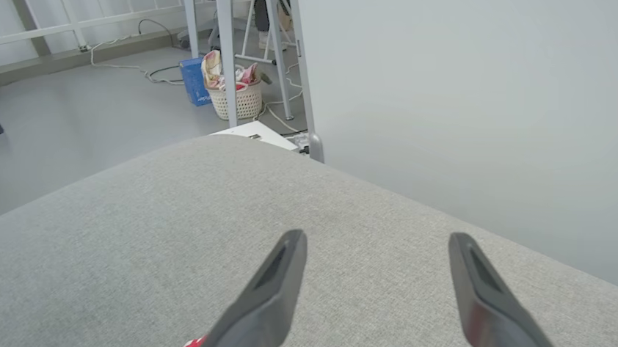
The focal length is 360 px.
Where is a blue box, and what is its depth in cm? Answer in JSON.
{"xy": [191, 65], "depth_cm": 169.1}
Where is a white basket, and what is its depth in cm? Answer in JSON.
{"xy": [249, 95], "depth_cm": 157.2}
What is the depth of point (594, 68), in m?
0.42
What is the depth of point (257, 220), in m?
0.42
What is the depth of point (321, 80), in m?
0.78
